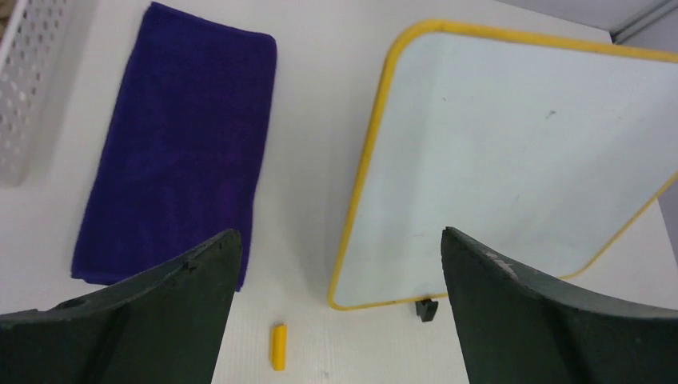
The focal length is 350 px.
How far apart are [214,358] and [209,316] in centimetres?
1.8

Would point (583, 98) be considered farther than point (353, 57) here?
No

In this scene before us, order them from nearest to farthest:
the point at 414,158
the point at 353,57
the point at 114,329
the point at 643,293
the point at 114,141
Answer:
1. the point at 114,329
2. the point at 414,158
3. the point at 114,141
4. the point at 353,57
5. the point at 643,293

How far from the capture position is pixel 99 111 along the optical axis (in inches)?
13.81

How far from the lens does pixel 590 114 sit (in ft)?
0.858

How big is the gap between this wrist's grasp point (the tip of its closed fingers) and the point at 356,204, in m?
0.109

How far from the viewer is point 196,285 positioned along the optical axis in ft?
0.338

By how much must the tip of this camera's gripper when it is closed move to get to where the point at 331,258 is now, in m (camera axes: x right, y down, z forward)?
(-0.013, 0.053, 0.236)

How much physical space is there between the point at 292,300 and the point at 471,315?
27.4 centimetres

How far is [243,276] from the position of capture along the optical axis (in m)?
0.347

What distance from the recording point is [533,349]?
2.97 inches

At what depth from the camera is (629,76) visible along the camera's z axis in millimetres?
248

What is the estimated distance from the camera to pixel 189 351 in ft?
0.326

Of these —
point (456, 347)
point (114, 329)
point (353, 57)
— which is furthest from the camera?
point (353, 57)

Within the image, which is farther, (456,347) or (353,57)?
(353,57)

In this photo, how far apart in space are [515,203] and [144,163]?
0.355 metres

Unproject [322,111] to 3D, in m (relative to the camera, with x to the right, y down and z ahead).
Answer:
(-0.028, -0.102, 0.431)

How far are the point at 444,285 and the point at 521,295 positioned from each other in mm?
313

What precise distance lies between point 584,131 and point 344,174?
242 mm

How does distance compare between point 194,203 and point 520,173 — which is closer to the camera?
point 520,173

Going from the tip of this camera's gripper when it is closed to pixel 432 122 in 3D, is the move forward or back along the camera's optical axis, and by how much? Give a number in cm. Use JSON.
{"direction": "forward", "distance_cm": 7.7}

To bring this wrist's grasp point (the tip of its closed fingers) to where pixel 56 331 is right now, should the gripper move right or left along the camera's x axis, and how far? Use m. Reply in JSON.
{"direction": "left", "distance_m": 0.044}

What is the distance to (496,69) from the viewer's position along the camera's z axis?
21.2 centimetres

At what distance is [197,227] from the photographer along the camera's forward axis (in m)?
0.338

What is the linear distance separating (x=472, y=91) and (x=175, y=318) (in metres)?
0.204

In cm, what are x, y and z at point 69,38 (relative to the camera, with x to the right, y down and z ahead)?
(-29.0, -16.3, 36.1)

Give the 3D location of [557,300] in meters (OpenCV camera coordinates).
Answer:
(0.045, 0.023, 0.072)
